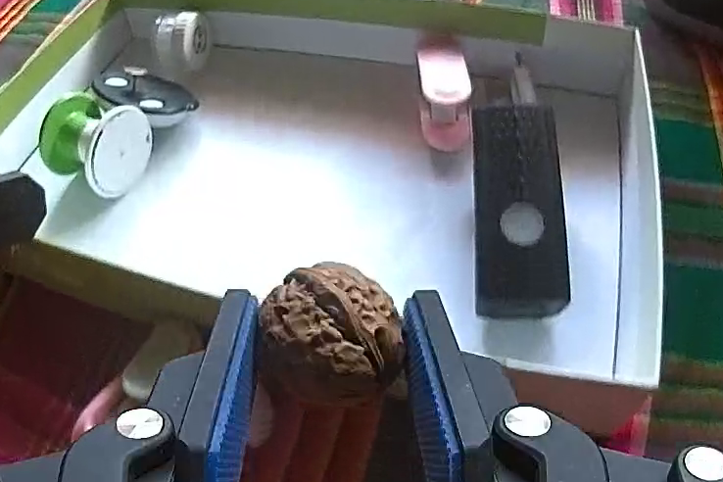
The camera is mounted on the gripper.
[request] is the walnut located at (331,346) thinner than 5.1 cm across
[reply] Yes.
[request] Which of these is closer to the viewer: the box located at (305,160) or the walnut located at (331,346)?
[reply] The walnut.
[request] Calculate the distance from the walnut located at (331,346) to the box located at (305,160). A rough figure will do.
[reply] 13 cm.
